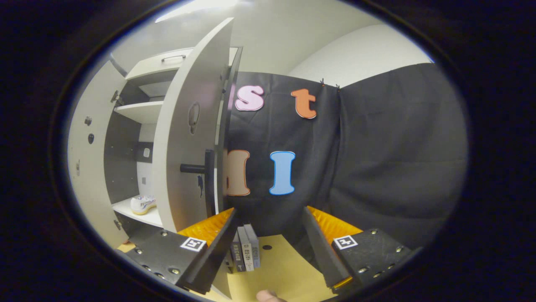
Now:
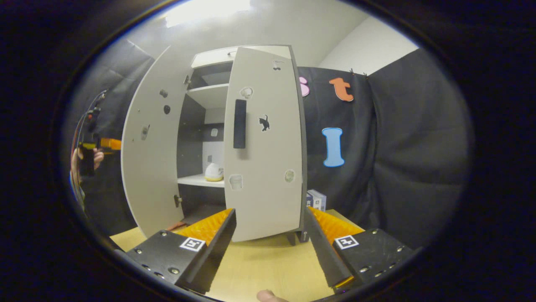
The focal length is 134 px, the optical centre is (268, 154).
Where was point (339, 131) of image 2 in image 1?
[291, 155]
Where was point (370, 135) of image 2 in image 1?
[330, 159]
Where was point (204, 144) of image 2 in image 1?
[138, 164]
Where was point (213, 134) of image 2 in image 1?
[145, 155]
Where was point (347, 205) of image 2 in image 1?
[294, 234]
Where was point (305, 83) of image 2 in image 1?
[260, 93]
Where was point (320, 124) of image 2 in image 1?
[269, 146]
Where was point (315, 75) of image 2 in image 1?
[276, 85]
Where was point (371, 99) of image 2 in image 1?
[339, 117]
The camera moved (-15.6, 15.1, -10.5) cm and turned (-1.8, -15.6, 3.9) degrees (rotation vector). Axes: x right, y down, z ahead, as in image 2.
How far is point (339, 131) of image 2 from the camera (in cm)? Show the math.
In image 1: (291, 155)
Lens distortion: too large to triangulate
Estimated depth ≈ 86.7 cm
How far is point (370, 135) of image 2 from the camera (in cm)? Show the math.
In image 1: (330, 159)
Lens distortion: too large to triangulate
Estimated depth ≈ 84.4 cm
